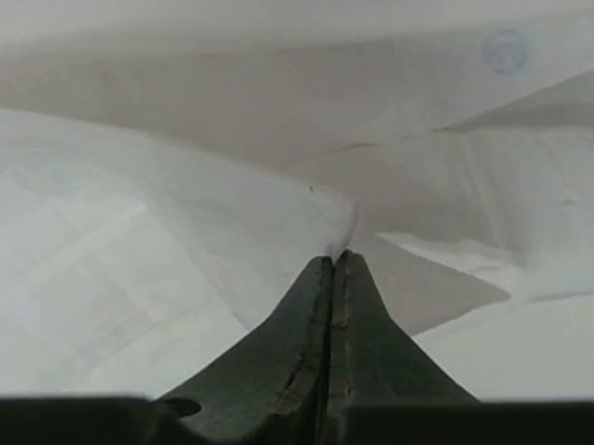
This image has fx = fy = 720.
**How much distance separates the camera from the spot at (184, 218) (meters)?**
0.26 m from the camera.

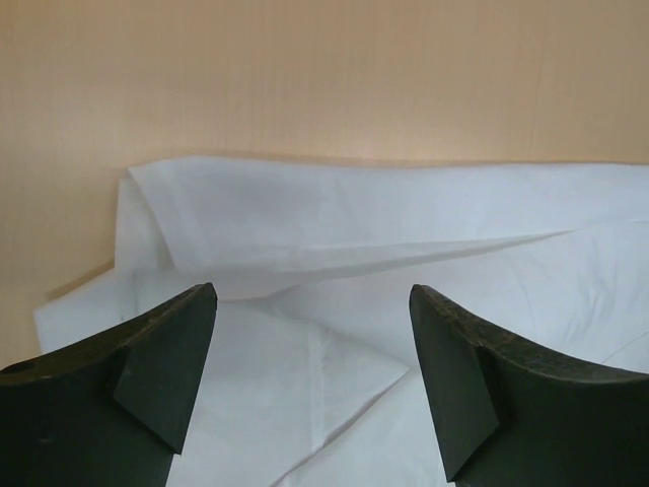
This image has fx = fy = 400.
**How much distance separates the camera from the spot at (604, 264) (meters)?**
0.30 m from the camera.

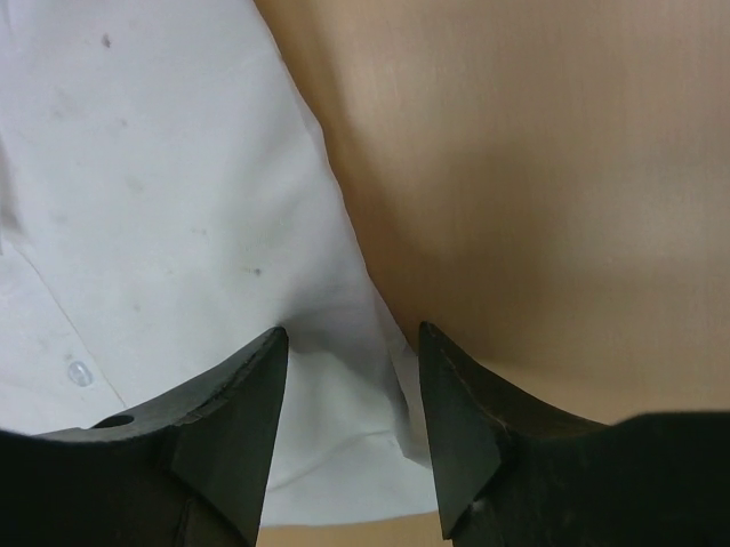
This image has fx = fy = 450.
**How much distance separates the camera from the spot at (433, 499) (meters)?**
0.17 m from the camera.

